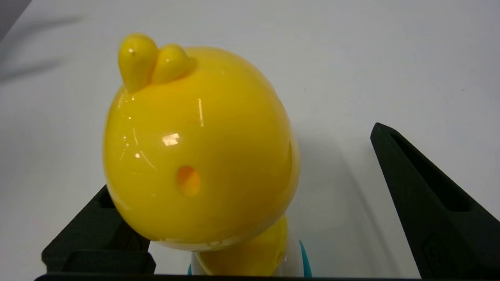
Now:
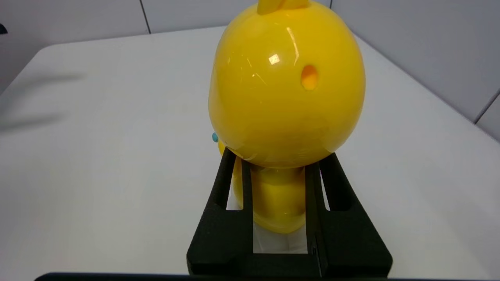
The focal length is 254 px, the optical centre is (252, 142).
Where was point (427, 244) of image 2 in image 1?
out of view
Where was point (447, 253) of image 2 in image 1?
out of view
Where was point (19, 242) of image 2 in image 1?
[24, 192]
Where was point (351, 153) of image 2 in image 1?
[409, 77]
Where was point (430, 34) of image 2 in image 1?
out of view
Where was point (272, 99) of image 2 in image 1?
moved
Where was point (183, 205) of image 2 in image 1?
hidden
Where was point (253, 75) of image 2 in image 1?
moved
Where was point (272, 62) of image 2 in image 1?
moved
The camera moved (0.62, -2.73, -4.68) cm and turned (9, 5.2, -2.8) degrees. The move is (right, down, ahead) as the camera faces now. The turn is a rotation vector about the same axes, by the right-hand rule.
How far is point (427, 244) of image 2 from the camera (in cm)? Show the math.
In image 1: out of view, so can't triangulate
Depth ≈ 20.9 cm
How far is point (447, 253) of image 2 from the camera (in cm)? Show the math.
In image 1: out of view, so can't triangulate
Depth ≈ 20.3 cm
